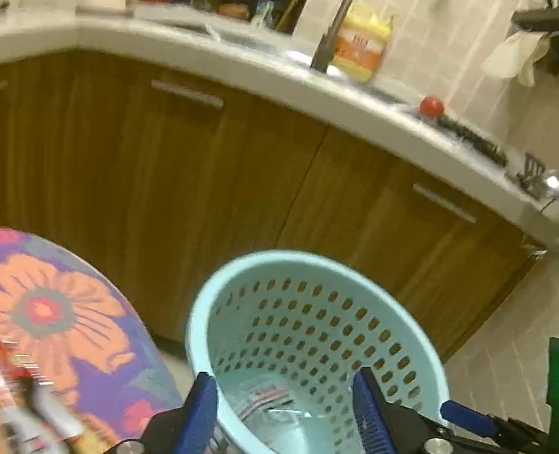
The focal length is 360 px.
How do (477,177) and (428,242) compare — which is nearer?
(477,177)

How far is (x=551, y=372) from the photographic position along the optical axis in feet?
0.509

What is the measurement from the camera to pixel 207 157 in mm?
657

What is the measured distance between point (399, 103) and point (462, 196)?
1.556 ft

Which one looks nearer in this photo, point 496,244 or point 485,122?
point 496,244

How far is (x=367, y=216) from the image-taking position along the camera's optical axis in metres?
0.661

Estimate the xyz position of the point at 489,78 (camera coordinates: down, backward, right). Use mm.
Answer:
(-447, -840, 577)

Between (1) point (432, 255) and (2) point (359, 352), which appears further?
(1) point (432, 255)

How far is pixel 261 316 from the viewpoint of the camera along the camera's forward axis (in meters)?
0.427

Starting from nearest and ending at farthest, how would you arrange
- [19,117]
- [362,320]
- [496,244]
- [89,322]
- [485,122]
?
1. [89,322]
2. [362,320]
3. [19,117]
4. [496,244]
5. [485,122]

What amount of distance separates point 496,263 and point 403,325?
0.401m

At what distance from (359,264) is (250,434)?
536 mm

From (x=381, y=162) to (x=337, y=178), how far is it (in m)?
0.083

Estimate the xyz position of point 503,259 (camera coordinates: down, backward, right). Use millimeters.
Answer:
(49, -644, 459)

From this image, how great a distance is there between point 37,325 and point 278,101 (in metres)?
0.505

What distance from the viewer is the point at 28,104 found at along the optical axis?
52.0cm

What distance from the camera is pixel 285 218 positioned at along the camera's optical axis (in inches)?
27.23

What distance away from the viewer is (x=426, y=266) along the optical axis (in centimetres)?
68.8

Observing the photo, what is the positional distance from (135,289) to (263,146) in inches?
19.68

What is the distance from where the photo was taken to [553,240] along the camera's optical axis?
1.879ft

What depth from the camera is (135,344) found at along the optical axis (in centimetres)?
19.3

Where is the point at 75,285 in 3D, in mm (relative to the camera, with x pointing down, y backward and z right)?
(33, -205, -132)

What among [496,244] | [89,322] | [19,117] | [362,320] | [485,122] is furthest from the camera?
[485,122]
